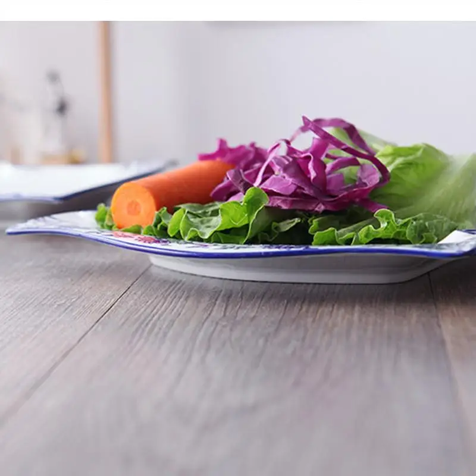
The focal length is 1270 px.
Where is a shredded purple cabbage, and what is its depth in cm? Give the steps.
Position in the image: (303, 170)
Opposite edges: (198, 157), (387, 170)
Apparent size = sqrt((387 - 198)^2 + (170 - 157)^2) = 189 px
True size ≈ 12.2 cm
Distance from the camera = focal length * true size / apparent size = 1270 * 12.2 / 189 = 82.0 cm
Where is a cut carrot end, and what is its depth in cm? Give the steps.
Position in the image: (132, 206)
Opposite edges: (112, 199), (154, 213)
Apparent size = sqrt((154 - 112)^2 + (213 - 199)^2) = 44 px
True size ≈ 3.0 cm
Distance from the camera = focal length * true size / apparent size = 1270 * 3.0 / 44 = 86.6 cm
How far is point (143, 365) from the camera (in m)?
0.631
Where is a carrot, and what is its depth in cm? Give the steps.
Position in the image: (165, 192)
Opposite edges: (112, 212), (232, 166)
Apparent size = sqrt((232 - 112)^2 + (212 - 166)^2) = 129 px
True size ≈ 8.8 cm
Distance from the camera = focal length * true size / apparent size = 1270 * 8.8 / 129 = 86.6 cm
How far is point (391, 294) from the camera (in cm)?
74.7
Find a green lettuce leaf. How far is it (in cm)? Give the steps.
Position in the image: (382, 229)
Opposite edges: (310, 232), (457, 227)
Apparent size = sqrt((457 - 310)^2 + (232 - 227)^2) = 147 px
True size ≈ 8.8 cm
Distance from the camera = focal length * true size / apparent size = 1270 * 8.8 / 147 = 76.0 cm
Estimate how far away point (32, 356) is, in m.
0.648
